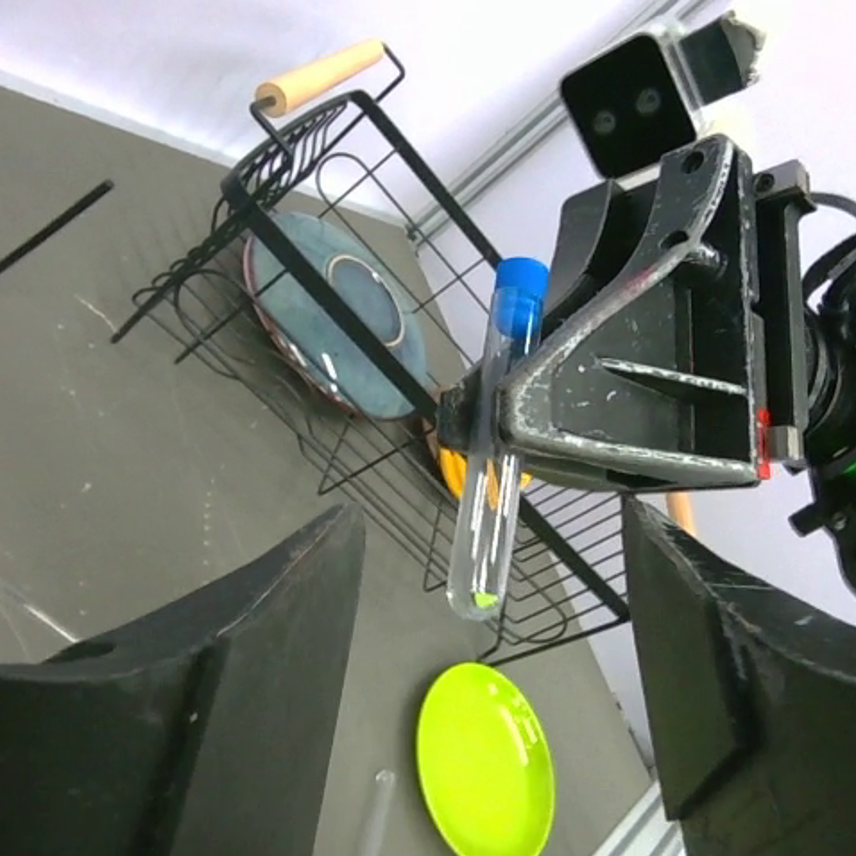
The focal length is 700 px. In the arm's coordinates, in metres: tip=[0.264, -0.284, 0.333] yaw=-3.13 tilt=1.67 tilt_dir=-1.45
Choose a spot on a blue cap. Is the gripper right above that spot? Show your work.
Blue cap: at (522, 276)
Spot straight below the gripper: (489, 520)
Error right in the image ≈ -0.018 m (measured parallel to the ground, though from here the point appears right of the landing spot)
Error up in the image ≈ 0.047 m
Image right, in the arm's axes = (cos(yaw), sin(yaw)) = (cos(-3.13), sin(-3.13)) = (-1.000, -0.012)
Image up, in the arm's axes = (-sin(yaw), cos(yaw)) = (0.012, -1.000)
Move = error right × image right + error up × image up = -0.018 × (-1.000, -0.012) + 0.047 × (0.012, -1.000) = (0.019, -0.047) m
Target = tip + move = (0.264, -0.284) + (0.019, -0.047) = (0.283, -0.331) m
Length of the move = √(0.019² + (-0.047)²) = 0.051 m
Lined up (within 0.02 m)? 0.051 ≥ 0.02, so no
